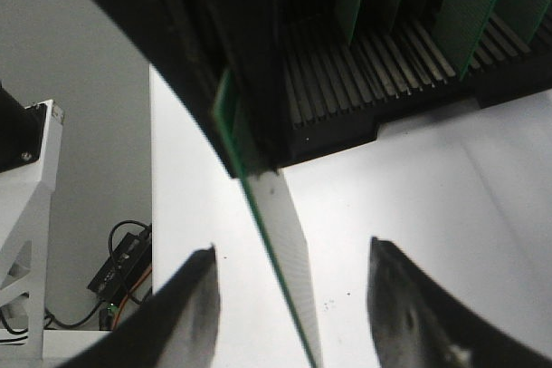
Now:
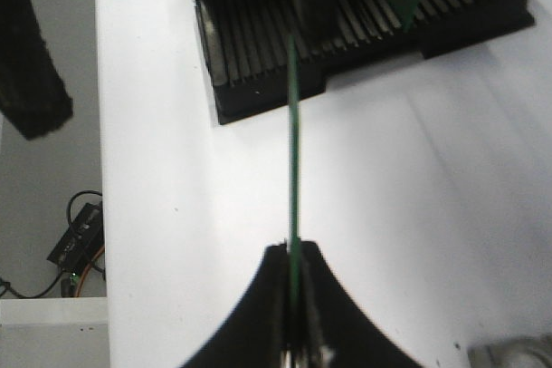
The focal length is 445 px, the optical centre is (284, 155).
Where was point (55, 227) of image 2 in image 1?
[96, 257]
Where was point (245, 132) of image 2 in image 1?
[295, 178]
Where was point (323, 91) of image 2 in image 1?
[374, 138]
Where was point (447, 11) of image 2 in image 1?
[504, 60]
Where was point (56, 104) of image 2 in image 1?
moved
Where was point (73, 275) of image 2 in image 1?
[111, 305]
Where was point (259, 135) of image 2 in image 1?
[308, 181]
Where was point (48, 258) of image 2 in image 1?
[88, 287]
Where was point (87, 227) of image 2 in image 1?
[127, 257]
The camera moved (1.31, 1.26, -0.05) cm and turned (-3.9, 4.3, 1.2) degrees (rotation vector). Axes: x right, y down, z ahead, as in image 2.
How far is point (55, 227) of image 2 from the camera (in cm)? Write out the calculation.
Same point in image 1: (96, 257)
Lens distortion: small
With the camera's turn undone = (96, 257) rotated by (3.9, -4.3, -1.2) degrees = (60, 233)
Shift in y = 233 - 227 = 6 px, too small to triangulate
Depth by eye: about 124.7 cm
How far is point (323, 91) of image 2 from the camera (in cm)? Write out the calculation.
Same point in image 1: (374, 138)
Lens distortion: small
With the camera's turn undone = (374, 138) rotated by (3.9, -4.3, -1.2) degrees = (339, 106)
Shift in x = 339 - 323 = 16 px
Pixels from centre = 339 - 284 = 55 px
Depth = (focal length * move right - pixels from centre * move ahead) / shift = (445 * 1.31 - 55 * (-0.05)) / 16 = (582.95 - (-2.75)) / 16 = 585.7 / 16 = 36.6 cm
